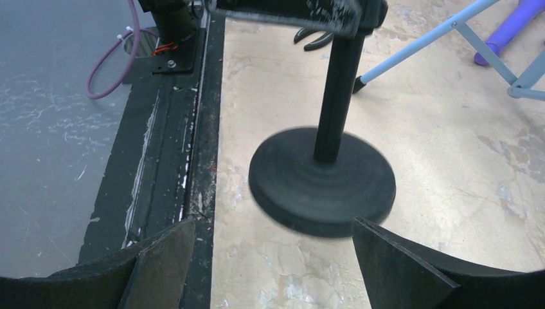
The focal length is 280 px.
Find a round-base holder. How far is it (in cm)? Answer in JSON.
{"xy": [313, 194], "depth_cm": 18.0}
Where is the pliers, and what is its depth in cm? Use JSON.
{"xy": [324, 40], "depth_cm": 49.7}
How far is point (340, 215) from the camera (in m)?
0.169
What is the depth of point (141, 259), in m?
0.087
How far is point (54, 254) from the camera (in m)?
0.315
